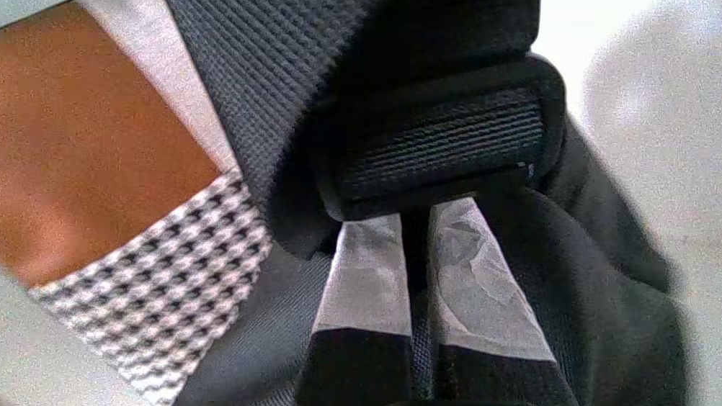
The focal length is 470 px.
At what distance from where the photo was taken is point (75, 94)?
37.4 centimetres

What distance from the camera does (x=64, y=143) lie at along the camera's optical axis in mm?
373

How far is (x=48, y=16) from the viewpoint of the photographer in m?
0.37

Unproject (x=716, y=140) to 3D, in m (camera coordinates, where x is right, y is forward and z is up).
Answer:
(0.231, 0.296, 0.040)

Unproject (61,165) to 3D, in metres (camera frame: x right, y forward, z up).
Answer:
(-0.243, 0.376, 0.030)

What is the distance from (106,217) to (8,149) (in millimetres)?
86

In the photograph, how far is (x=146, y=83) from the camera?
39.3cm

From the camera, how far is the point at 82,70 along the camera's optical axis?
37.5 cm

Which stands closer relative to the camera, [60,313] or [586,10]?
[586,10]

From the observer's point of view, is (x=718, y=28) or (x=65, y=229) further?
(x=65, y=229)

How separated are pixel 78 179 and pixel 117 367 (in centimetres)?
20.1

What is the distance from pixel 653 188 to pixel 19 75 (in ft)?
1.63

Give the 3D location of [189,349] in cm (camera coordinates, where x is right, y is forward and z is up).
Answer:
(-16.9, 45.8, -14.5)

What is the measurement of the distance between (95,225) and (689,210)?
0.48 metres

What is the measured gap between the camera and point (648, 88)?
0.30m

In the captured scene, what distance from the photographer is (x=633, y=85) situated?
31.1 cm

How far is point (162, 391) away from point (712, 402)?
18.50 inches

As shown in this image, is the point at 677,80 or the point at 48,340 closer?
the point at 677,80

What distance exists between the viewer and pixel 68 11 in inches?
14.68

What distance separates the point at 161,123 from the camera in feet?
1.31

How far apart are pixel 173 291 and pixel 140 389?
0.13 metres
